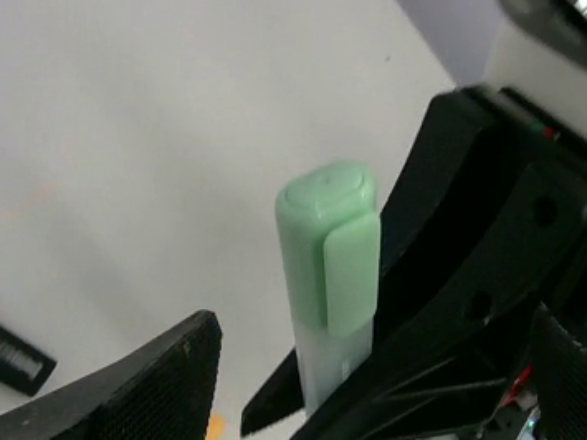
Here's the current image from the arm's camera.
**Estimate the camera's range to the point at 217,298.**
0.46 m

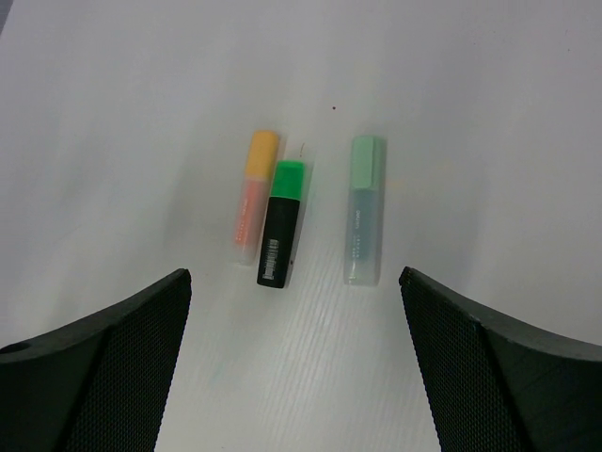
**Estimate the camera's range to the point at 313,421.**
0.27 m

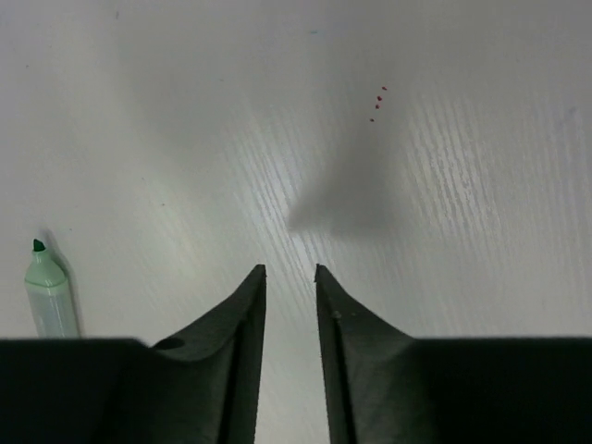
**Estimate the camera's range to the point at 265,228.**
0.17 m

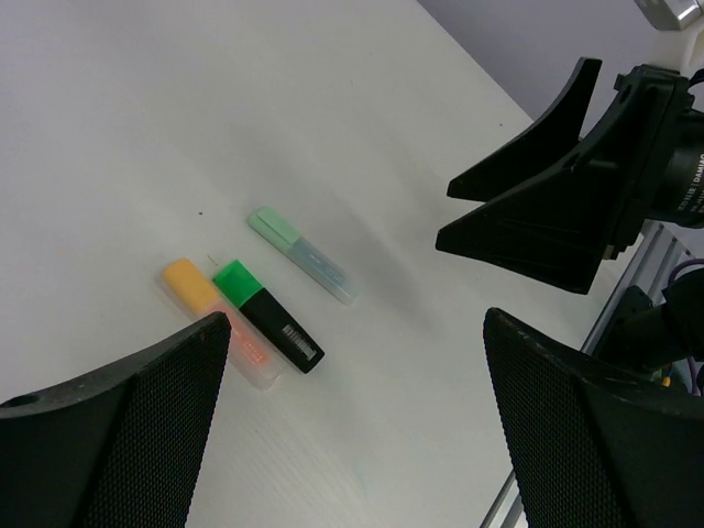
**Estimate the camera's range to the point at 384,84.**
0.57 m

